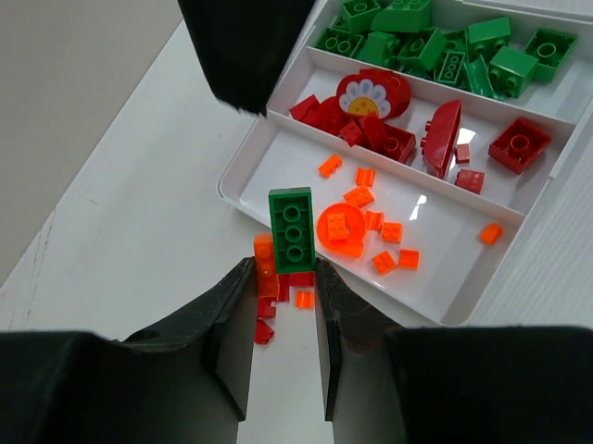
Q: Reading across the image the way English is read, which one comes later, the small orange lego @ <493, 231> or the green brick @ <291, 207>?
A: The small orange lego.
Q: If the small orange lego @ <493, 231> got shoved toward the green brick @ <291, 207>, would it move to the right from the camera's view?
A: No.
